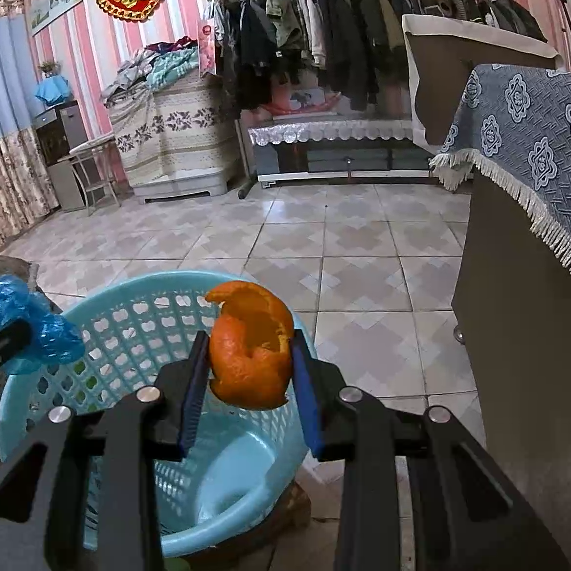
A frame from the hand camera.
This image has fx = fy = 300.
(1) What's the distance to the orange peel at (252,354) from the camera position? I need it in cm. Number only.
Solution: 10.1
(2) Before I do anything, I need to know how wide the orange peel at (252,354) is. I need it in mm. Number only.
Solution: 29
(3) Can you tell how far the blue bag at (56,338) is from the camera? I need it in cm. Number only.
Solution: 16.0
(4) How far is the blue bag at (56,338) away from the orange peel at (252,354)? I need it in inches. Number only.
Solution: 5.5
